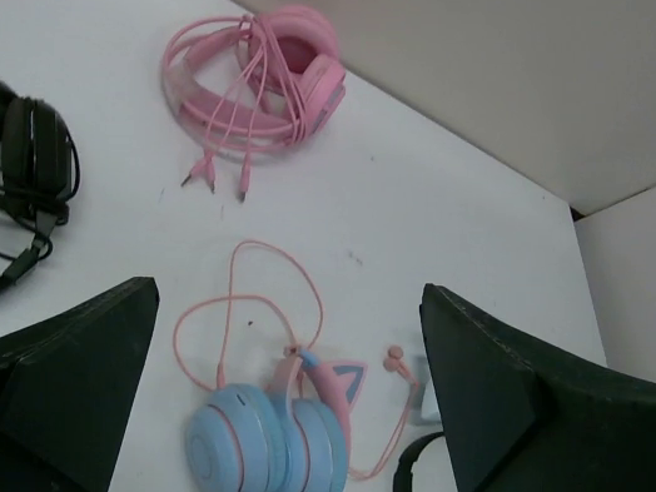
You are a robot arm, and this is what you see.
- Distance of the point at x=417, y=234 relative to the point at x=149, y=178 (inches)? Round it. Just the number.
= 15
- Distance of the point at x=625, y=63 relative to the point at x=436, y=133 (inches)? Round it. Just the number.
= 11
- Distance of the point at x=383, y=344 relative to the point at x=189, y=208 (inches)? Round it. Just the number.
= 10
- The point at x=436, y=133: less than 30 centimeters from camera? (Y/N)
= N
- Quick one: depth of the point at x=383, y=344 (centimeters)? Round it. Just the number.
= 57
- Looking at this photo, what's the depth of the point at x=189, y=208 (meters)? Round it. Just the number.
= 0.48
